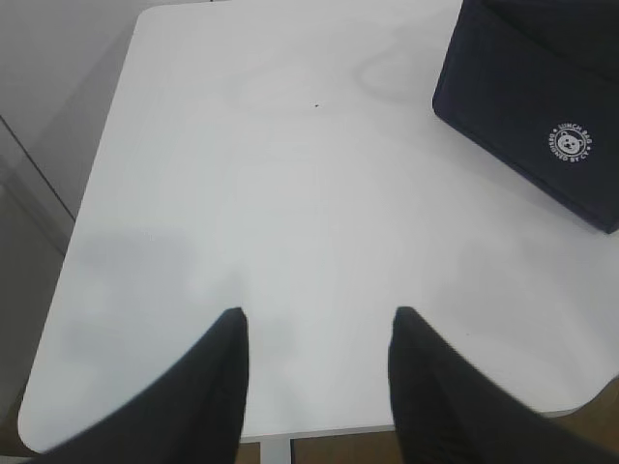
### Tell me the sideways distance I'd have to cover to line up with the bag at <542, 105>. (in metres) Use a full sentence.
Compared with the fingertips, the bag at <542, 105> sits off to the side by 0.170 m right.

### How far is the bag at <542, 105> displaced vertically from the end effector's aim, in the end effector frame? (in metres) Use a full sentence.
The TCP, moving up or down in the tool frame to center on the bag at <542, 105>, needs to go 0.021 m up.

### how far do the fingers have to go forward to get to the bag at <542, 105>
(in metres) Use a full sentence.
Depth-wise, along the approach, the bag at <542, 105> lies in front of the fingers by 0.264 m.

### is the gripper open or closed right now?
it's open

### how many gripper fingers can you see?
there are two gripper fingers in view.

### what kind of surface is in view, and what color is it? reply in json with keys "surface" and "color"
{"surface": "table", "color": "white"}

